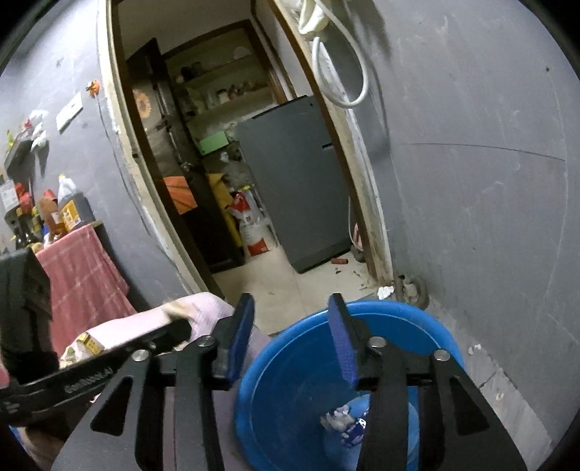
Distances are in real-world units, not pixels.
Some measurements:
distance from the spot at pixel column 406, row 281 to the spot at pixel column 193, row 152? approximately 153.1 cm
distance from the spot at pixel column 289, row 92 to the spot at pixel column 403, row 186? approximately 138.7 cm
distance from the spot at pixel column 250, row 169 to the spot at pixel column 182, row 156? approximately 71.5 cm
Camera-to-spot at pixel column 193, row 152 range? approximately 140.8 cm
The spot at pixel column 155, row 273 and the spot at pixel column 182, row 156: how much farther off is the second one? approximately 62.8 cm
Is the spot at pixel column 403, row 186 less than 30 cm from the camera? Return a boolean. false
